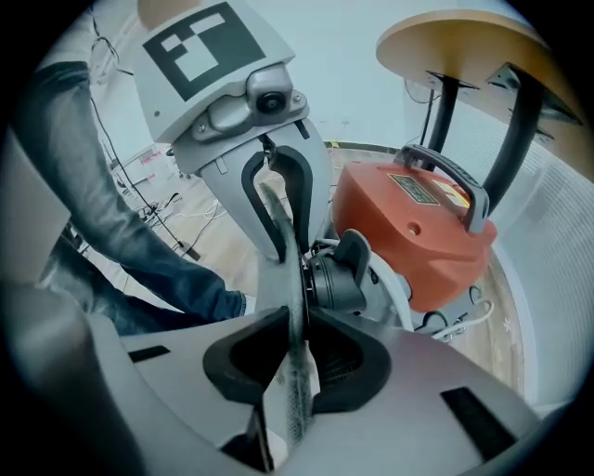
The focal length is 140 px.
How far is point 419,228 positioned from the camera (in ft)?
0.293

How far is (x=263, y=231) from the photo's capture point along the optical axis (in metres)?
0.110

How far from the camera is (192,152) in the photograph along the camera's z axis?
0.242 ft

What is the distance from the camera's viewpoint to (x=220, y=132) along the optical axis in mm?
70

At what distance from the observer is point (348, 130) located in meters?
1.351

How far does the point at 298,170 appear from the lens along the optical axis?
0.108m

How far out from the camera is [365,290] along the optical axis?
112 mm

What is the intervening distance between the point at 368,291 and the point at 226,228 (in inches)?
31.92

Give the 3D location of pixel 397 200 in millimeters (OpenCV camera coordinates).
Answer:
(89, -35, 109)

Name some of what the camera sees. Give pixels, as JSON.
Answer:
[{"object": "round wooden table", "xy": [464, 47]}]

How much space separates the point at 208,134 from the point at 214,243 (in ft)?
2.454

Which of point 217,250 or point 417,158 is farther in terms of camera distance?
point 217,250

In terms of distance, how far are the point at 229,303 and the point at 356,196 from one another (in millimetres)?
456

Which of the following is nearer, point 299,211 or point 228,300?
point 299,211

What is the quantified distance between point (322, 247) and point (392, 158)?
1.841 meters

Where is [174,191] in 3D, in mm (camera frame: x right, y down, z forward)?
(-1445, -548, 1240)

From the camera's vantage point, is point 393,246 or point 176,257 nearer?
point 393,246

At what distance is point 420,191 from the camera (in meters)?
0.124
